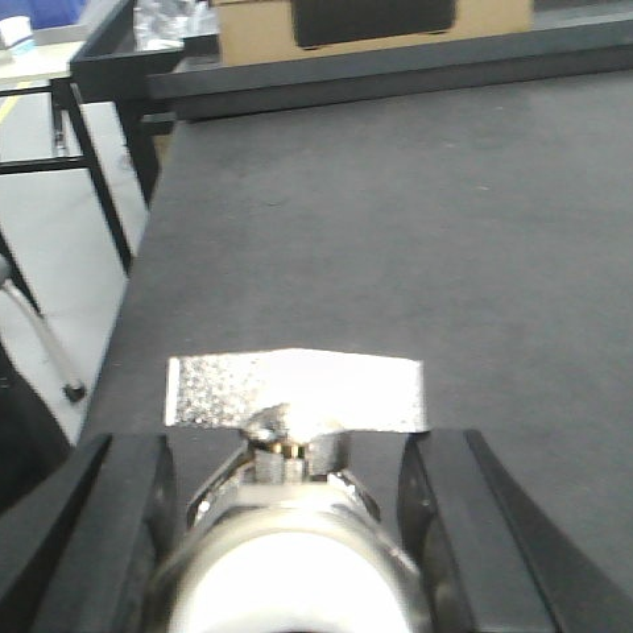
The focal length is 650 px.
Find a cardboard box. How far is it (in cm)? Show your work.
Pixel: (260, 29)
Edges: (220, 32), (512, 32)
Size in the image = 512 - 220 = 292 px
Physical size ~ 41.3 cm
Depth = focal length * physical size / size in the image = 650 * 41.3 / 292 = 91.9 cm
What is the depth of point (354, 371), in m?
0.12
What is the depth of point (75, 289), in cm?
209.0
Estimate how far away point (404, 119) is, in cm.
93.2
